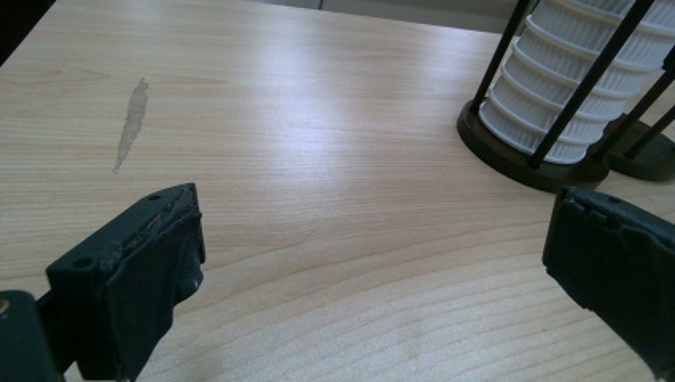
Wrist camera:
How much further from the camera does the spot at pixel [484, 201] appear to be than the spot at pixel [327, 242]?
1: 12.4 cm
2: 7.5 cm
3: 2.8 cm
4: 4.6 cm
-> 4
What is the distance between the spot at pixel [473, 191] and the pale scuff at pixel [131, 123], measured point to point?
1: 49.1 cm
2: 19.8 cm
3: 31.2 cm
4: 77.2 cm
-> 2
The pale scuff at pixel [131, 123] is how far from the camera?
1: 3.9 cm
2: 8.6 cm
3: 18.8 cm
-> 3
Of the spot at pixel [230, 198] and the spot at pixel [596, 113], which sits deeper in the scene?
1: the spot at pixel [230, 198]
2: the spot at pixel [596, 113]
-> 2
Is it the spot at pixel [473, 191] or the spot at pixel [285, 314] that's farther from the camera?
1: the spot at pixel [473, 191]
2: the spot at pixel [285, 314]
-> 1
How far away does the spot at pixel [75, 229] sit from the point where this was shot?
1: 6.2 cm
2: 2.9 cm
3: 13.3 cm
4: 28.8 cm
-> 3
